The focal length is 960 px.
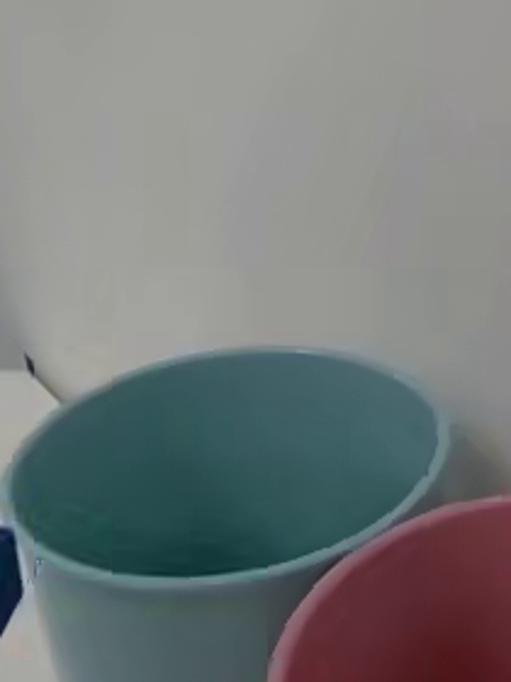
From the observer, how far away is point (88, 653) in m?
0.331

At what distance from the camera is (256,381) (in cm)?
43.8

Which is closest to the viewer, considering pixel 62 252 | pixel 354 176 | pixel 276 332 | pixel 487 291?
pixel 487 291

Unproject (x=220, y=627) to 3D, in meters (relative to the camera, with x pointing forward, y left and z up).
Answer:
(0.301, 0.010, -0.087)

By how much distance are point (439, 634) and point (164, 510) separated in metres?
0.162

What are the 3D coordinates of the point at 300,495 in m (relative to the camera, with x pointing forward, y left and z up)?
(0.441, -0.021, -0.070)

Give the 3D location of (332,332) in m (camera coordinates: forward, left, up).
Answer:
(0.469, -0.038, 0.004)

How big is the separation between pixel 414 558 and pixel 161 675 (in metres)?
0.088

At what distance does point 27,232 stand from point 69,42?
0.799ft

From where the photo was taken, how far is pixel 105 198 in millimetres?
676

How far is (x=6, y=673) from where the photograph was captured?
0.592 m

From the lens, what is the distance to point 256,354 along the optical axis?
436 millimetres

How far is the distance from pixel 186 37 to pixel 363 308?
0.182 m

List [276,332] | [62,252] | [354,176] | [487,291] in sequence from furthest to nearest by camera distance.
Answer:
1. [62,252]
2. [276,332]
3. [354,176]
4. [487,291]

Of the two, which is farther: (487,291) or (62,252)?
(62,252)

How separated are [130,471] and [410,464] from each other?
12.3 cm

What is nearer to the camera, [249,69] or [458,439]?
[458,439]

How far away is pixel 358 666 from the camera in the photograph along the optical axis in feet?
0.979

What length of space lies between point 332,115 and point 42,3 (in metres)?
0.338

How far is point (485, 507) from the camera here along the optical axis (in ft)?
1.020

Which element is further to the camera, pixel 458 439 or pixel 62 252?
pixel 62 252

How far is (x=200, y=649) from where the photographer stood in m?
0.306

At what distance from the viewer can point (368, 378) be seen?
41.0 centimetres
